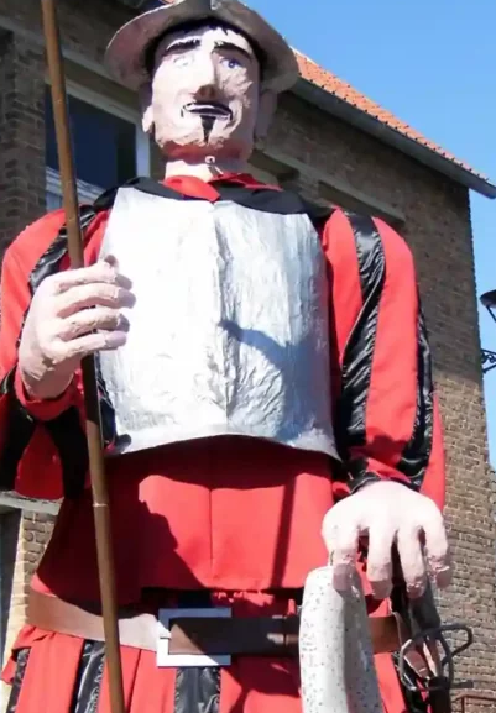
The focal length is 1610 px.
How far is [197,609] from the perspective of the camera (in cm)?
272

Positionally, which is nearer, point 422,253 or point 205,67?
point 205,67

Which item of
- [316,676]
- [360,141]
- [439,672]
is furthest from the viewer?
[360,141]

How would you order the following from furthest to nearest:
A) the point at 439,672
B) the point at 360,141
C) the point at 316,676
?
the point at 360,141 → the point at 439,672 → the point at 316,676

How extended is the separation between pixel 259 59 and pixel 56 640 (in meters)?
1.28

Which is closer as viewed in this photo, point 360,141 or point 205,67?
point 205,67

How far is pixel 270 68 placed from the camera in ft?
11.1

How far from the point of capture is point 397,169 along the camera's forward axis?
15.2 meters

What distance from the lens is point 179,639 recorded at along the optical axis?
8.86 feet

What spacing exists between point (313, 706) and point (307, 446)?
0.61 m

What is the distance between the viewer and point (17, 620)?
10.2 m

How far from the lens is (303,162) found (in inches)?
543

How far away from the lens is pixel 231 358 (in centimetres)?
280

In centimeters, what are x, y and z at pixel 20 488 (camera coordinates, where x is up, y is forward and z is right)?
(-24, 297, -42)

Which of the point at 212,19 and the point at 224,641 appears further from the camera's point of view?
the point at 212,19

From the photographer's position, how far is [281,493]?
2.83 metres

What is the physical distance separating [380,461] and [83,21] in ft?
30.7

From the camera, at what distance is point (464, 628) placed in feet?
10.6

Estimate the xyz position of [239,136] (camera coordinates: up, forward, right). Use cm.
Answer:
(44, 326, -2)

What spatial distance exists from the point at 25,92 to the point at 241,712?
8.82 meters

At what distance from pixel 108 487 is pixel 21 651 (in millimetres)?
452

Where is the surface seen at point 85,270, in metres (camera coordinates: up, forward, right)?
(0.13, 2.46, -0.25)

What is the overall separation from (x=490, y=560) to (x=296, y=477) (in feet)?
42.2
